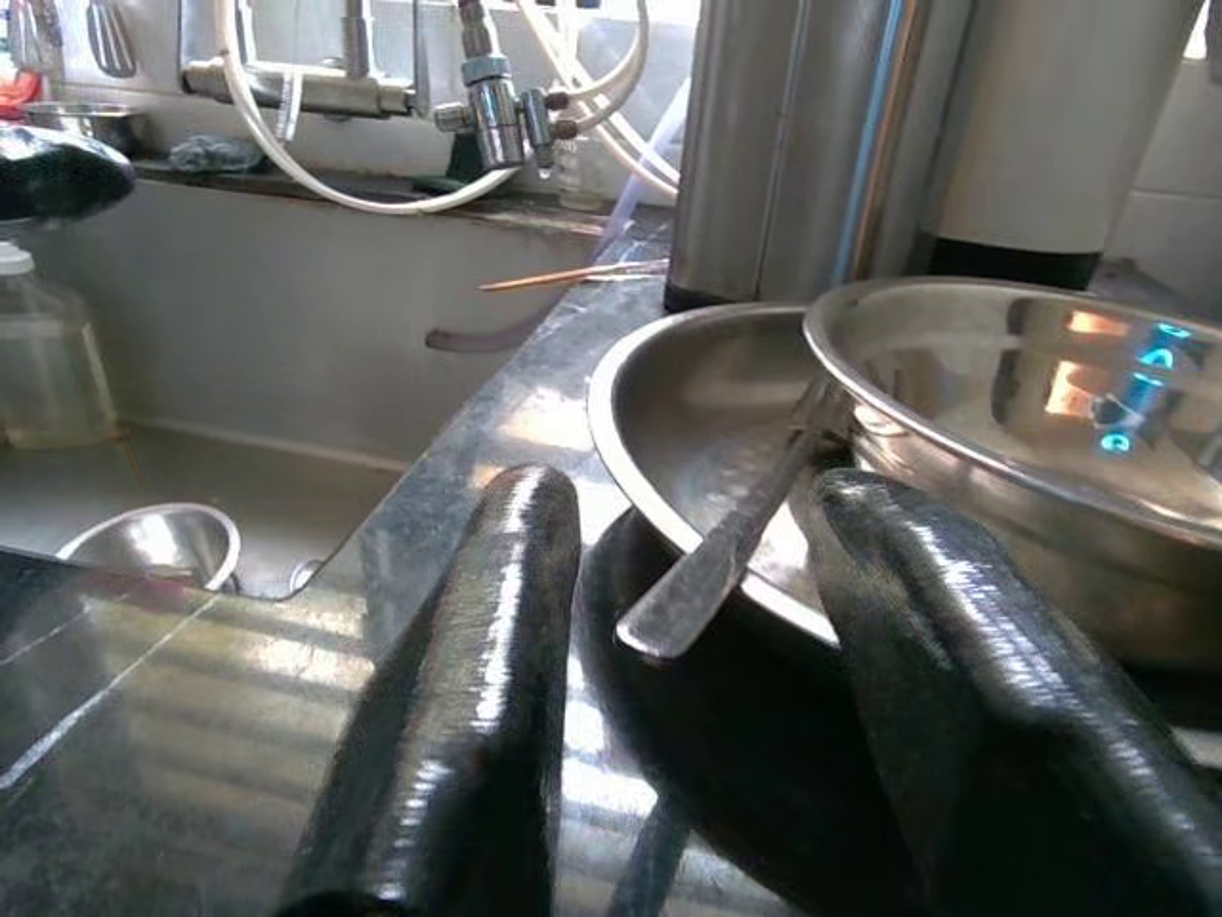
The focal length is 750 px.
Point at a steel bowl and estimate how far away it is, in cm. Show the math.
Location: (117, 125)
Edge pixels: (37, 102), (142, 135)
Apparent size = sqrt((142 - 37)^2 + (135 - 102)^2) = 110 px
Actual size ≈ 9.2 cm
Depth = focal length * actual size / apparent size = 750 * 9.2 / 110 = 62.7 cm
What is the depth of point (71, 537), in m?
0.55
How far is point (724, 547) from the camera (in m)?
0.12
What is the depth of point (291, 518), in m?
0.58
